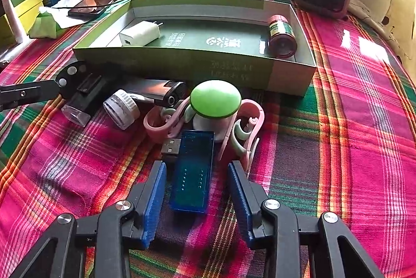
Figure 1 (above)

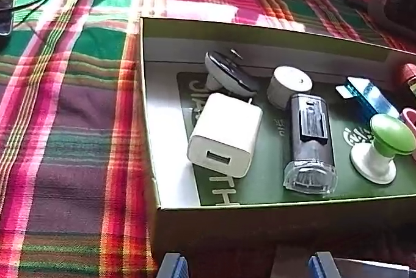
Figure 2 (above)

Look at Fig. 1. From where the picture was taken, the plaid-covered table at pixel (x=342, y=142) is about 13 centimetres away.
